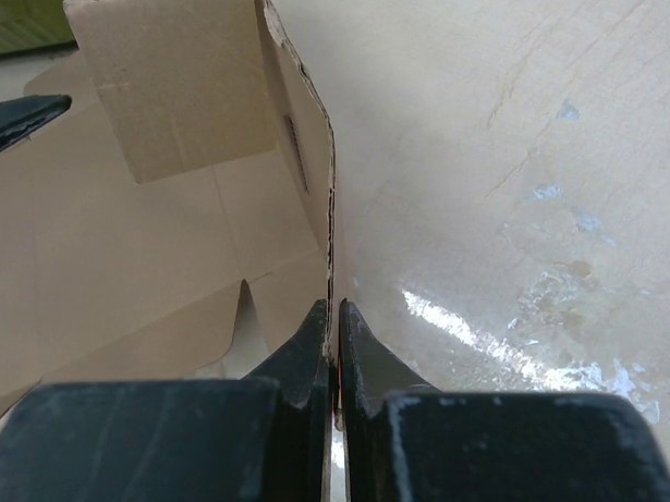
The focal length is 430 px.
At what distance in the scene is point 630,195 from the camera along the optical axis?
1.017ft

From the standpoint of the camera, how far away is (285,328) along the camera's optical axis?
29.5 centimetres

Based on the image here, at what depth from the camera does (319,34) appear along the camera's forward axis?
1.294 feet

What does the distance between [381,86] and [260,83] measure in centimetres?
23.9

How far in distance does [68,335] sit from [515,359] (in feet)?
1.116

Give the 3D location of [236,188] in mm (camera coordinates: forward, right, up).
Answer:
(340, -77, 49)

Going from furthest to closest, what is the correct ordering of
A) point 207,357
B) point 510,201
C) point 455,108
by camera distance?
point 455,108, point 510,201, point 207,357

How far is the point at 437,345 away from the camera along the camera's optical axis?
1.035 feet

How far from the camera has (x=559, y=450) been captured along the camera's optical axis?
30 mm

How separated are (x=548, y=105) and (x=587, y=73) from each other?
4.0 cm

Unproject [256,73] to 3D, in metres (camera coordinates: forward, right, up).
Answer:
(0.153, -0.028, 0.063)

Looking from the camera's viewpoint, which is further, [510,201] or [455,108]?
[455,108]

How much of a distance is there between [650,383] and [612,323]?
0.045m

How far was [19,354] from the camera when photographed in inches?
13.04

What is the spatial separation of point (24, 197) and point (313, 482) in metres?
0.429

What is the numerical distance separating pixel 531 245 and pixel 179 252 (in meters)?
0.270

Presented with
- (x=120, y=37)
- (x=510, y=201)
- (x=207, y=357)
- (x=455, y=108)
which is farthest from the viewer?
(x=455, y=108)

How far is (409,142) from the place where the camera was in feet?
1.162

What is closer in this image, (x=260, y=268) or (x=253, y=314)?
(x=260, y=268)

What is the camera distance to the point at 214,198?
343 millimetres

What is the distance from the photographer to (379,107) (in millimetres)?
366

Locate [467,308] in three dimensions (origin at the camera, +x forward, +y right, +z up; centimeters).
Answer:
(31.7, 9.9, -4.3)

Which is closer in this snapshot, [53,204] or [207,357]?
[207,357]
